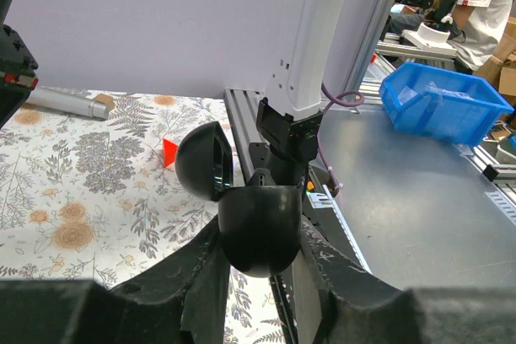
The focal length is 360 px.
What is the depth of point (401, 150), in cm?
76.0
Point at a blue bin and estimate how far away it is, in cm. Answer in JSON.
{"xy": [443, 105], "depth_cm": 76.4}
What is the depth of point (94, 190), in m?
0.508
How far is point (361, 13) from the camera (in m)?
0.758
